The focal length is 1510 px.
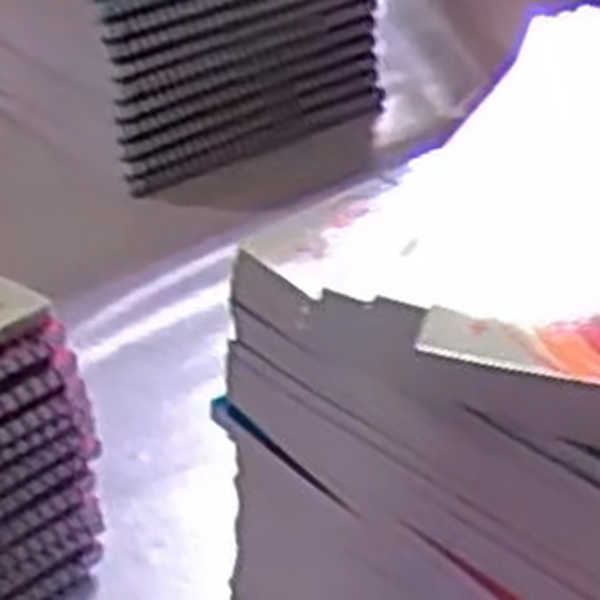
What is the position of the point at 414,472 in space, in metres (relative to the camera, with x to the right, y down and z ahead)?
(0.032, 0.048, 0.412)

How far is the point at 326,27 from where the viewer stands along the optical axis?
0.86 m

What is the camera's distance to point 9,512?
55.1 centimetres

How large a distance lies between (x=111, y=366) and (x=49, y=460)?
162 millimetres

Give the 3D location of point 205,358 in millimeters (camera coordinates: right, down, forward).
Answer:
(-45, 28, 721)

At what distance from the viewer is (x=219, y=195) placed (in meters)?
0.85

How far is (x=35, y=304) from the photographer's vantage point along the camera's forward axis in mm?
535

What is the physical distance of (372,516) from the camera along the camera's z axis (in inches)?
17.32

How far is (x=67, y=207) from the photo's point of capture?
2.841 feet

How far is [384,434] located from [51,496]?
0.638 feet

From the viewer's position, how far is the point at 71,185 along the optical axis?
0.86m

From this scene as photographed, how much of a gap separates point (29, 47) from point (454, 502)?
0.52 metres

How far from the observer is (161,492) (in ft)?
2.10

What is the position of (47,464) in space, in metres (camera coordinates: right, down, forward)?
(-0.092, 0.060, 0.555)

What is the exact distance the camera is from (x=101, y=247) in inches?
34.08
